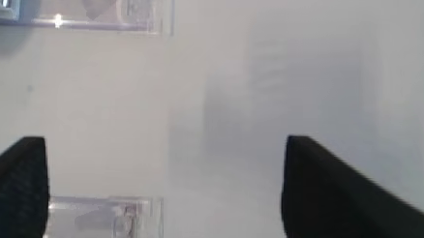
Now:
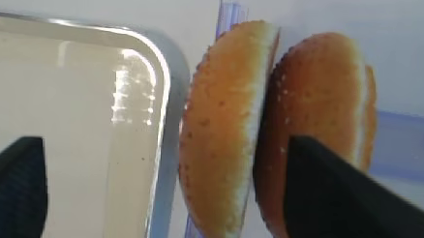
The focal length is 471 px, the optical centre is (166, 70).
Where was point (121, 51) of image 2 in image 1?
out of view
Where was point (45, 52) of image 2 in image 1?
out of view
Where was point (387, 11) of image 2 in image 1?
out of view
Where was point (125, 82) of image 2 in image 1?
out of view
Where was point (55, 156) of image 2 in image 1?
out of view
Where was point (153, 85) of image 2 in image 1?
out of view
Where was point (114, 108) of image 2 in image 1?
out of view
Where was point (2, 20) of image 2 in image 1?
out of view
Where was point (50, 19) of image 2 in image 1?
out of view
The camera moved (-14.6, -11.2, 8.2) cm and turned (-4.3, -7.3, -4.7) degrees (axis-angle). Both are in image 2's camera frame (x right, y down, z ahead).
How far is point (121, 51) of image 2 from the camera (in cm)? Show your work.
In image 1: out of view, so can't triangulate
Depth ~ 27.2 cm
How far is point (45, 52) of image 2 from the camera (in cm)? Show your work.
In image 1: out of view, so can't triangulate
Depth ~ 28.0 cm
